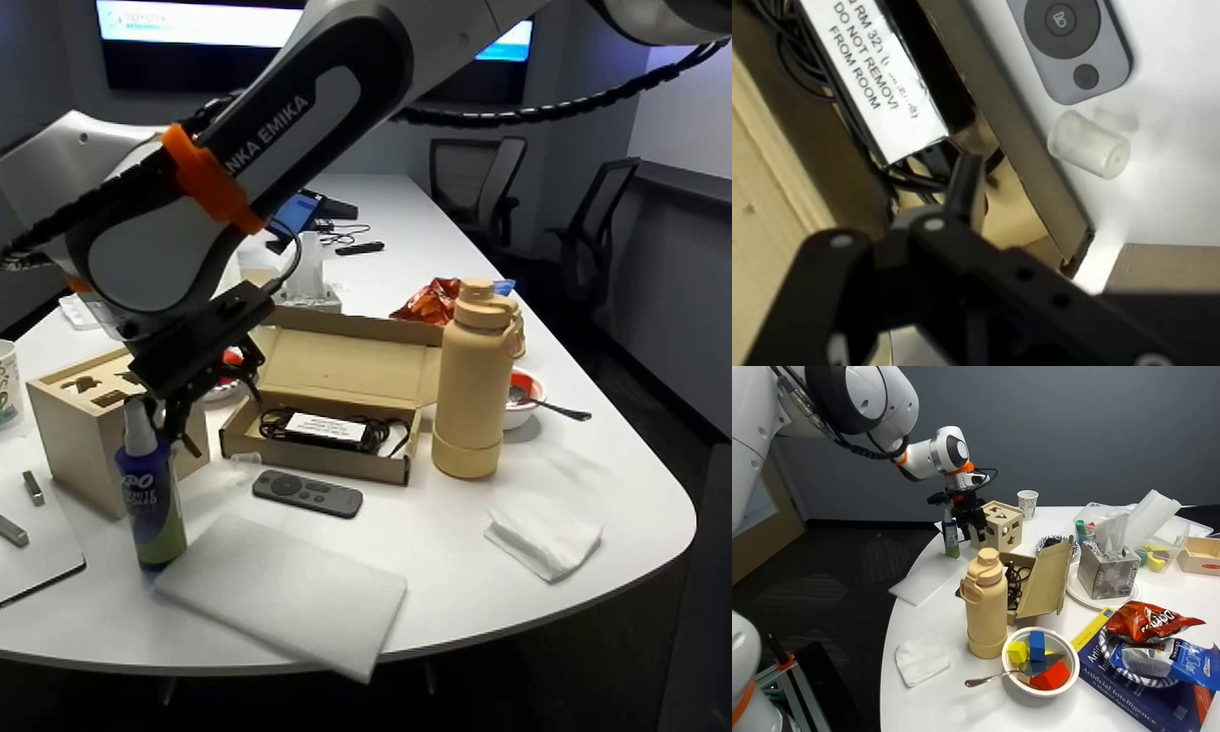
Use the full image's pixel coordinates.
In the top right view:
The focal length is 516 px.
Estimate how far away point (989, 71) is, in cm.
26.5
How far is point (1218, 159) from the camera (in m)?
0.248
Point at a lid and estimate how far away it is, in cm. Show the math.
Pixel: (1088, 143)
Edges: (1052, 128), (1126, 163)
Size in pixels = √((1126 - 1052)² + (163 - 128)²) = 82 px
Physical size ≈ 4.3 cm
Depth = focal length × physical size / size in pixels = 516 × 4.3 / 82 = 27.1 cm
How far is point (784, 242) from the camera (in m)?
0.299
